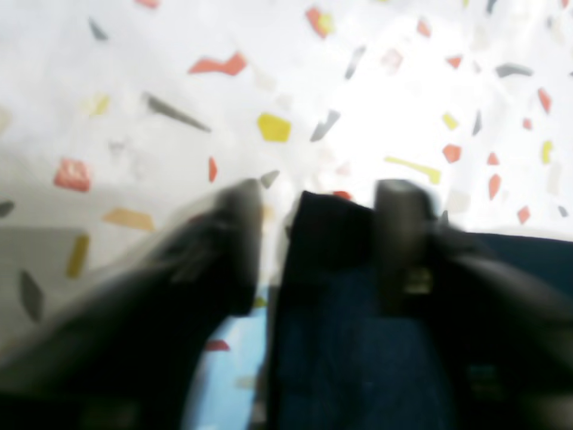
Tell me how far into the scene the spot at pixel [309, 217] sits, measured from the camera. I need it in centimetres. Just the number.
10.5
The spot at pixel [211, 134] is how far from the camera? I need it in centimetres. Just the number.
11.1
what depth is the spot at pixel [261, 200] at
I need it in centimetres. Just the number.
10.6
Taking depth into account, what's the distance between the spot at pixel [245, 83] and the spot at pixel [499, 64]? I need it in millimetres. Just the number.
109
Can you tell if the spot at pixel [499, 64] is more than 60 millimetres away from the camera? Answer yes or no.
Yes.
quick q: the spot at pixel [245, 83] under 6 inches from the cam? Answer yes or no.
Yes.
